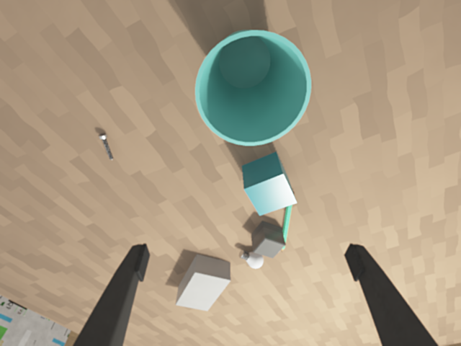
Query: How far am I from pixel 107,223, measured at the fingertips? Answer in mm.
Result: Distance from the claw tips to pixel 107,223 is estimated at 356 mm.
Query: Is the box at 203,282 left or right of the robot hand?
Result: With the gripper as reference, the box at 203,282 sits to the left.
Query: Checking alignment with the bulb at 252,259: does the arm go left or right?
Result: To grasp the bulb at 252,259, the jaws have to slide right.
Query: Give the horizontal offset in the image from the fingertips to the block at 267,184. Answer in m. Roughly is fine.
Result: The left-right offset of the block at 267,184 with respect to the end effector is 0.04 m to the right.
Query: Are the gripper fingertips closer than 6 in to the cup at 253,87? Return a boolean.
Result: false
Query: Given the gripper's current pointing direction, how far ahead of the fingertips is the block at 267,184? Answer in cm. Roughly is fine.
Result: The forward distance from the fingertips along the gripper's pointing direction to the block at 267,184 is 15 cm.
